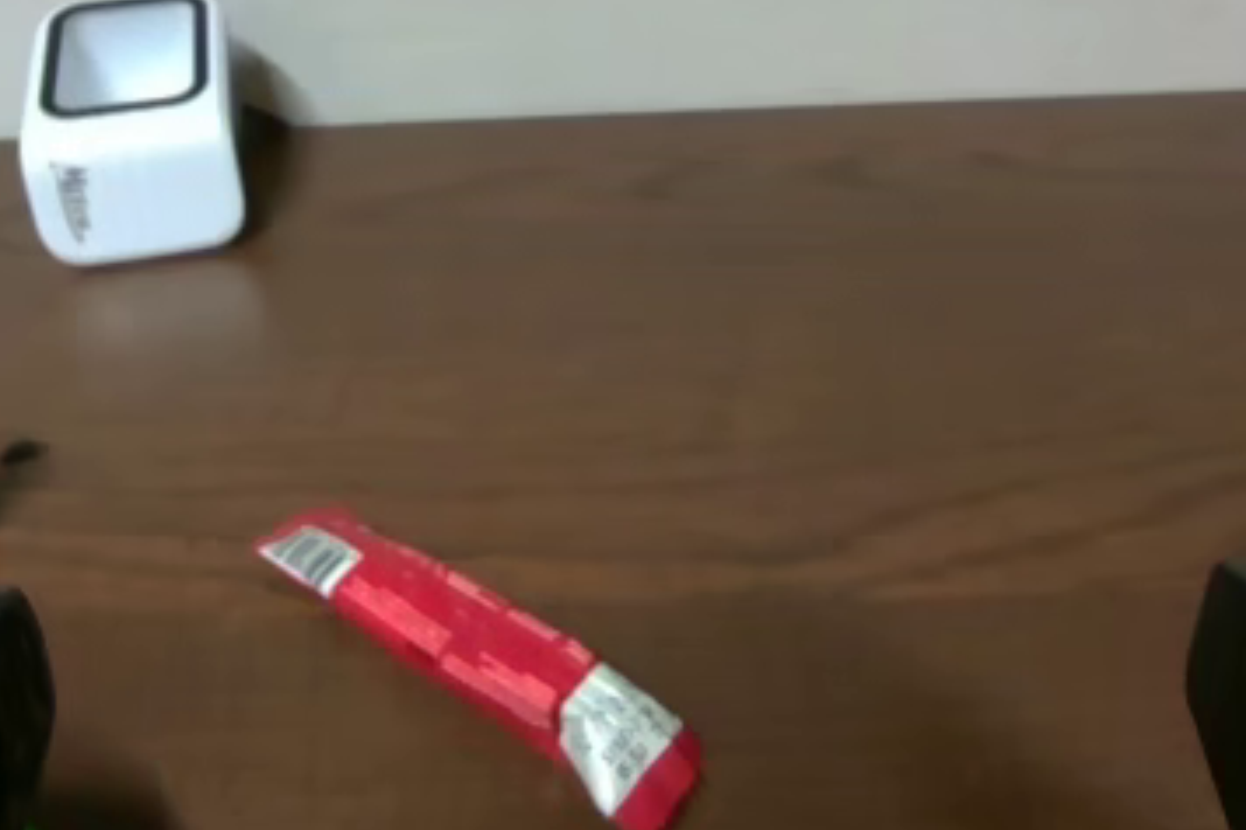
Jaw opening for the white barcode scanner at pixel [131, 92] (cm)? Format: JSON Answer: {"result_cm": 8.7}
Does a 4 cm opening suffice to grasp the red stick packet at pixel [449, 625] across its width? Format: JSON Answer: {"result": true}
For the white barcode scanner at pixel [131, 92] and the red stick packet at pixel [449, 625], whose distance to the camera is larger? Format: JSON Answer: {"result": "white barcode scanner"}
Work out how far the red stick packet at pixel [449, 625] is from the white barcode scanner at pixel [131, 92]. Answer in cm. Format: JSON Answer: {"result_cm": 31.6}
